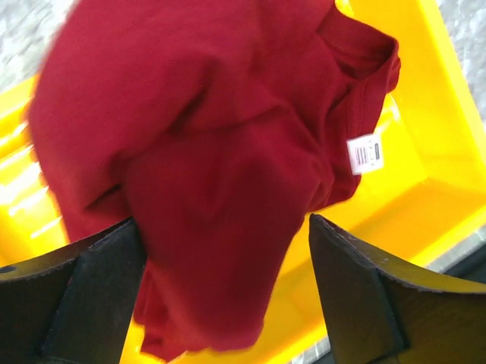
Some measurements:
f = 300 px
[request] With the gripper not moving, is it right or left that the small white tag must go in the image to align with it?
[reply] left
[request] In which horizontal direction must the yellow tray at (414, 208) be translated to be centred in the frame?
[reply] left
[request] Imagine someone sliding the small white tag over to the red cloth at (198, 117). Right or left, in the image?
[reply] left
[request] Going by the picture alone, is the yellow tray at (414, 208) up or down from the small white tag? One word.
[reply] down
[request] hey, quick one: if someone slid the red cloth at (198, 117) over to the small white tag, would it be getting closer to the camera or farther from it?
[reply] farther
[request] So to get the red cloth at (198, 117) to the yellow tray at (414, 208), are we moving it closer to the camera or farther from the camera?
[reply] farther
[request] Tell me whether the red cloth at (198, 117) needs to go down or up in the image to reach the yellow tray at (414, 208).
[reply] down
